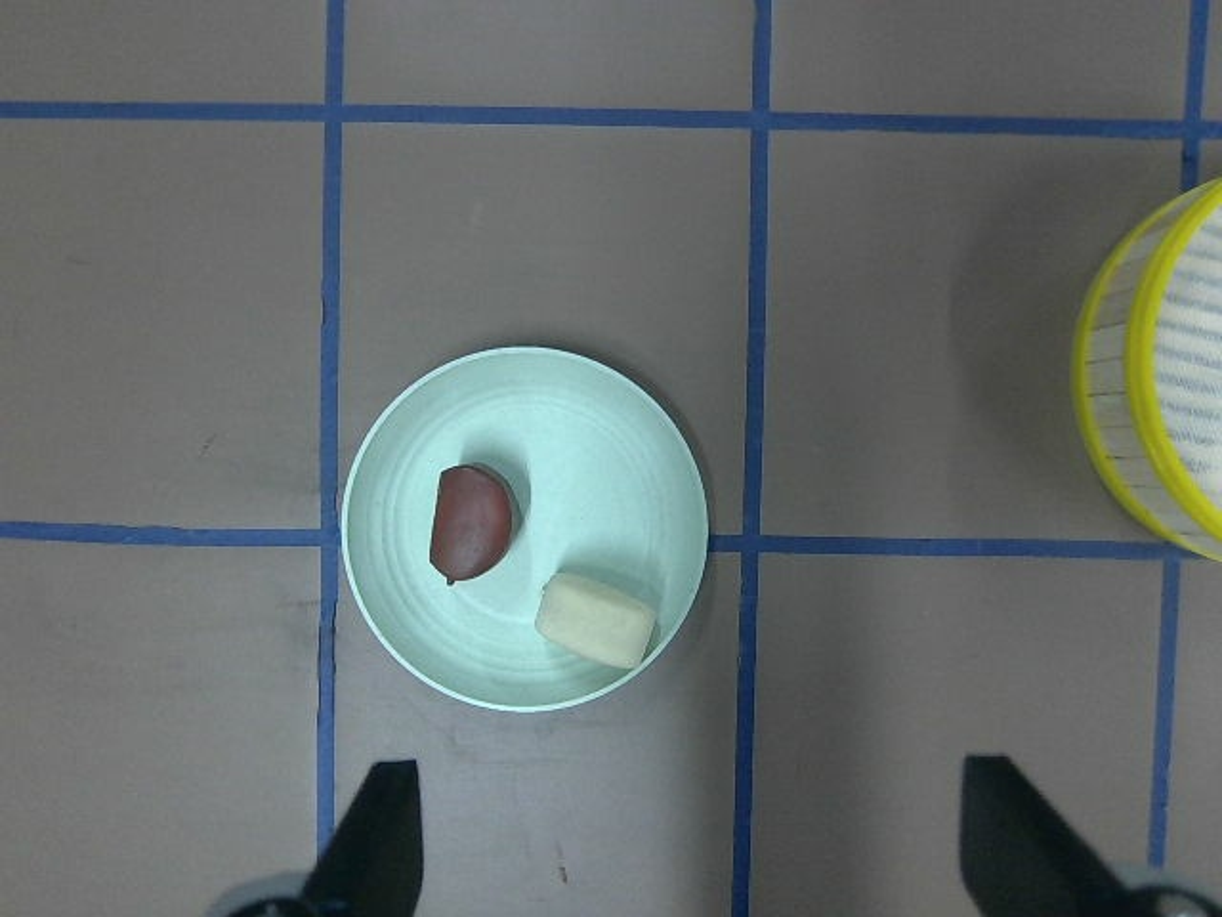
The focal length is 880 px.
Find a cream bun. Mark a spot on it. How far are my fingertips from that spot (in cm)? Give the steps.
Where the fingertips would meet: at (684, 778), depth ≈ 16.0 cm
Cream bun: at (596, 619), depth ≈ 46.2 cm
Forward = object depth - fingertip depth = 46.2 - 16.0 = 30.2 cm
Right of the fingertips ≈ -2.4 cm
Down from the fingertips ≈ 2.7 cm
Total distance = √(forward² + right² + down²) = √(30.2² + (-2.4)² + 2.7²) = 30.4 cm
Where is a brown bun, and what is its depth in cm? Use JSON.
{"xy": [472, 526], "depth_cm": 46.8}
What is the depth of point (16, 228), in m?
0.506
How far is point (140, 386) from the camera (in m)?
0.508
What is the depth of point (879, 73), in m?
0.500
